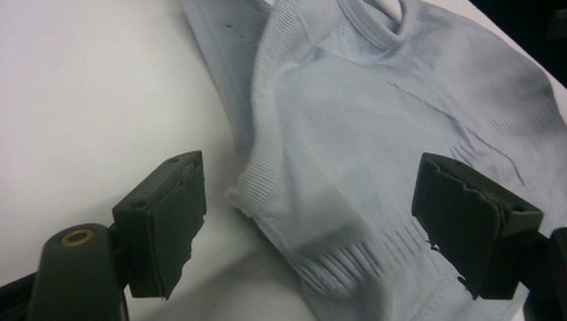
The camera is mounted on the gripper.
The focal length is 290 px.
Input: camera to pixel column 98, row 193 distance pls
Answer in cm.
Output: 12.9 cm.
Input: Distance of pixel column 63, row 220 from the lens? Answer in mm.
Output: Depth: 120 mm.
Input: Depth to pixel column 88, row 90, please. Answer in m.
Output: Pixel column 88, row 90 sits about 0.152 m away.
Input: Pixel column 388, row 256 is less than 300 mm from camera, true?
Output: Yes.
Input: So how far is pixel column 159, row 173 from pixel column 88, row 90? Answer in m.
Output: They're about 0.106 m apart.
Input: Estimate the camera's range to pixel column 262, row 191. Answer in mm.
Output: Estimated at 132 mm.
